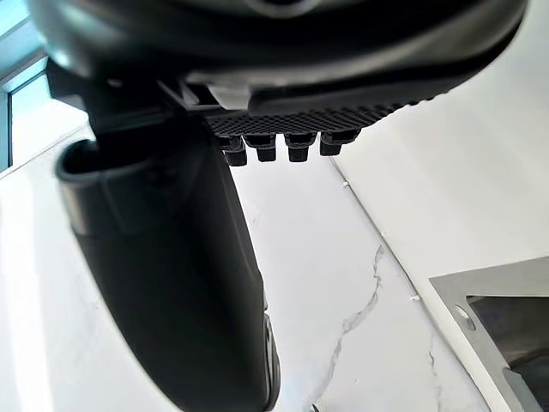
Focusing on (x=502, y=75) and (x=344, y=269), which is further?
(x=344, y=269)

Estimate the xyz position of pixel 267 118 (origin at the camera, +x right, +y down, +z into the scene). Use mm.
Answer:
(-3, -24, 71)

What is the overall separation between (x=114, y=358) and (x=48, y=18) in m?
0.56

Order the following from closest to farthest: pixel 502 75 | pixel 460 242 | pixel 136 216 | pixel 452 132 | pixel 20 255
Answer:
pixel 136 216 → pixel 502 75 → pixel 452 132 → pixel 460 242 → pixel 20 255

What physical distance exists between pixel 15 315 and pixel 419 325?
76.5 cm

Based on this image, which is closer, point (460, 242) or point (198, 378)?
point (198, 378)

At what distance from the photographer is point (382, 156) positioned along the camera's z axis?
356 mm

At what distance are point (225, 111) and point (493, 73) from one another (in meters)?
0.16

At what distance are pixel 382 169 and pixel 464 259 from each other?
0.16 metres

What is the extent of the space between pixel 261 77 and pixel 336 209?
43.4 cm

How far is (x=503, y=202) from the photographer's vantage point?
18.4 cm

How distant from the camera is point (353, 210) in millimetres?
462

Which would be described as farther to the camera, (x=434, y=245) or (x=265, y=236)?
(x=265, y=236)

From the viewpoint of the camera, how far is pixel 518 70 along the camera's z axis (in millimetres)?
129

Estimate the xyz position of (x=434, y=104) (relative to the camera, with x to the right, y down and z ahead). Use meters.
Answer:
(0.122, -0.082, 0.206)

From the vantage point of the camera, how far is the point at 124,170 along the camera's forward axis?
4.3cm

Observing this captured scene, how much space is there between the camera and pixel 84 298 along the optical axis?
19.73 inches

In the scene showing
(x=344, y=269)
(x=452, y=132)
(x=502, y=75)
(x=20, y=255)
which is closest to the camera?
(x=502, y=75)

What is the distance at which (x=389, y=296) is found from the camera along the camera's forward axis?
407 millimetres

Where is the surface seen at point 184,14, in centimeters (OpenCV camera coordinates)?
(-1.4, -2.9, 3.9)

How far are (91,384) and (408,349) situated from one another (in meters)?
0.53

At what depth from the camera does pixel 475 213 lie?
0.724 ft

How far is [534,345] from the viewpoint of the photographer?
0.722ft
